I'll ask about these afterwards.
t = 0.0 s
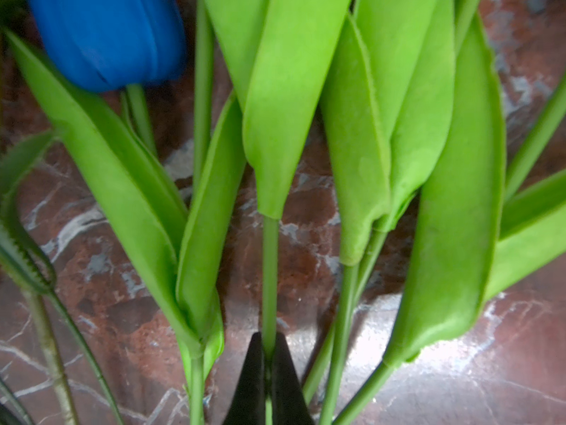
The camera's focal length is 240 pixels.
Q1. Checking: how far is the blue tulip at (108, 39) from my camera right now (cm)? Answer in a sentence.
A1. That's 5.5 centimetres.

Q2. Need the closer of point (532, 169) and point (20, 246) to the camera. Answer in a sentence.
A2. Point (20, 246) is nearer.

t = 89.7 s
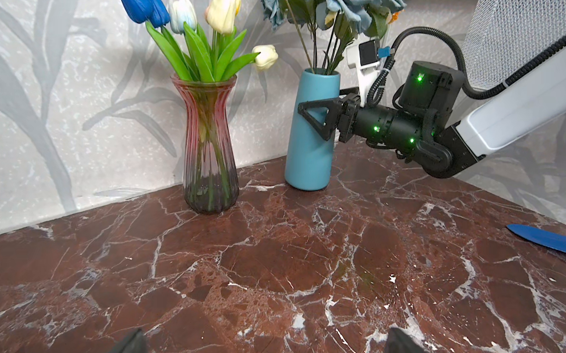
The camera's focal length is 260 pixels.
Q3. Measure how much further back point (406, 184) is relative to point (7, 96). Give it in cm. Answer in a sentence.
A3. Depth difference is 25.4 centimetres.

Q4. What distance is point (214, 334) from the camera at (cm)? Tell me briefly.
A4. 28.7 centimetres or so.

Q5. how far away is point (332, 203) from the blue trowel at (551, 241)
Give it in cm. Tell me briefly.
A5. 37.3 centimetres or so.

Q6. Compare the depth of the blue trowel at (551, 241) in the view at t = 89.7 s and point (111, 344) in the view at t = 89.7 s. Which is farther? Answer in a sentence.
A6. The blue trowel at (551, 241) in the view at t = 89.7 s is the more distant one.

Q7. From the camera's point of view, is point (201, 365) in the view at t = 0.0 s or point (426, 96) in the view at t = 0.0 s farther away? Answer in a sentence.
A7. Point (201, 365) in the view at t = 0.0 s, it's more distant.

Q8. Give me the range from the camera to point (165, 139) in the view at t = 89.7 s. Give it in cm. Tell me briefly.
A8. Depth: 54.4 centimetres.

